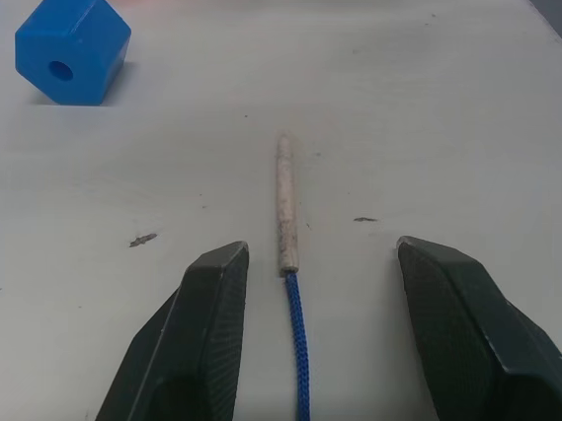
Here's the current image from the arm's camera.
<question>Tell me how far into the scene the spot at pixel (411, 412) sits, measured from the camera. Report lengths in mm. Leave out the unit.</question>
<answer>80</answer>
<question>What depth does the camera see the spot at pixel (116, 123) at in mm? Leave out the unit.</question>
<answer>139</answer>
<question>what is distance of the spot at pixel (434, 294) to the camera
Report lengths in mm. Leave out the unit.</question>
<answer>73</answer>
